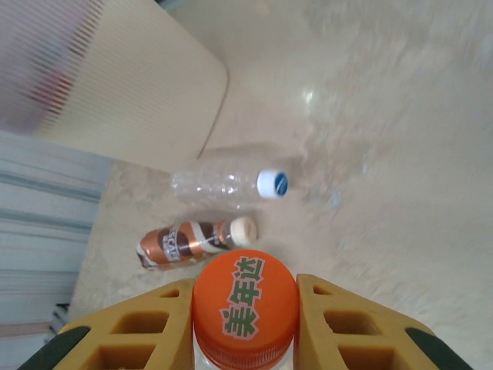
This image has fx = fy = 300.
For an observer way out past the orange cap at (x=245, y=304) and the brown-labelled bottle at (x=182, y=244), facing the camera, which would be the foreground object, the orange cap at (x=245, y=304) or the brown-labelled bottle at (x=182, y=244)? the brown-labelled bottle
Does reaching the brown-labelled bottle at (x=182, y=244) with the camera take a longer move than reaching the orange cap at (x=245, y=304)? yes
